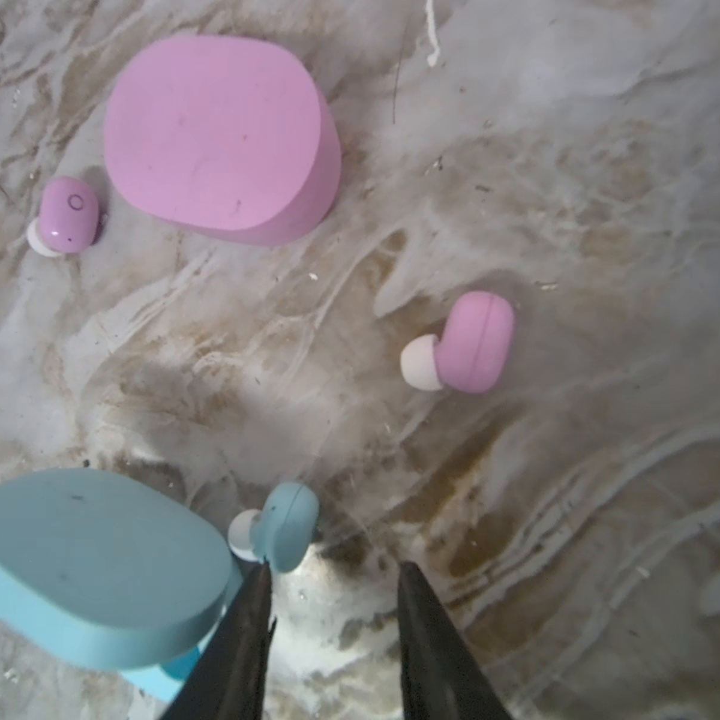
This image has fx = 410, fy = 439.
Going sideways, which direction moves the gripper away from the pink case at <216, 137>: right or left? right
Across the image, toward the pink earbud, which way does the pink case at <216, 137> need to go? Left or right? left
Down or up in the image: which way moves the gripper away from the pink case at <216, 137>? down
